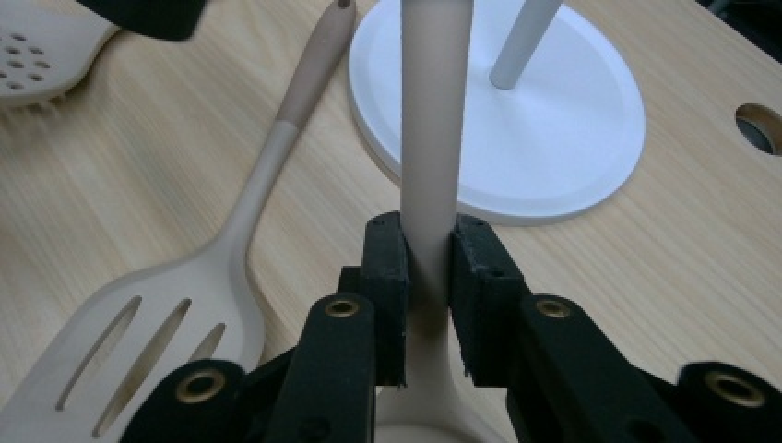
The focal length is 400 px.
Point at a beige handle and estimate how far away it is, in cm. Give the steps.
Location: (332, 32)
Edge pixels: (303, 54), (333, 69)
Size in pixels = √((333 - 303)² + (69 - 54)²) = 34 px
Physical size ≈ 2.1 cm
Depth = focal length · physical size / size in pixels = 400 · 2.1 / 34 = 24.7 cm
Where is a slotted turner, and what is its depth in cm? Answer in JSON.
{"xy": [183, 309], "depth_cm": 18.2}
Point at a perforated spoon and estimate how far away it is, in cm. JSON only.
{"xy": [52, 41], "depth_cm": 23.7}
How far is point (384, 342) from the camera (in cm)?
7.5
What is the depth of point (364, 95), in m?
0.25
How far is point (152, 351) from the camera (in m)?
0.18
